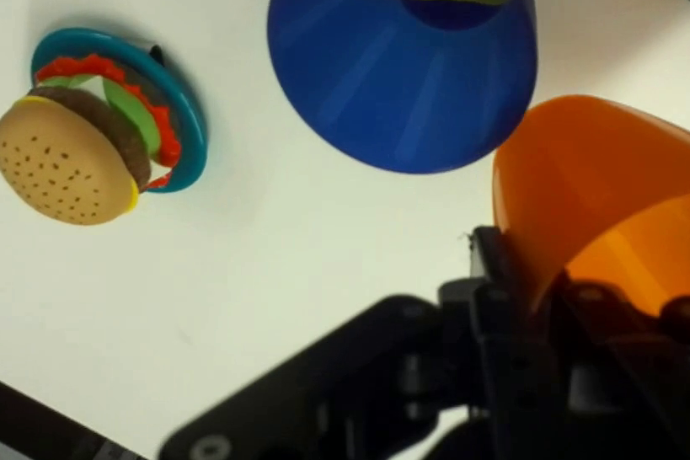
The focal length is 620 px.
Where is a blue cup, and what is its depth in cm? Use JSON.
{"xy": [376, 100], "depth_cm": 20.1}
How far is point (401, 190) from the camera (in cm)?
30.9
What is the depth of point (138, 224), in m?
0.39
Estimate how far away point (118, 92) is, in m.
0.28
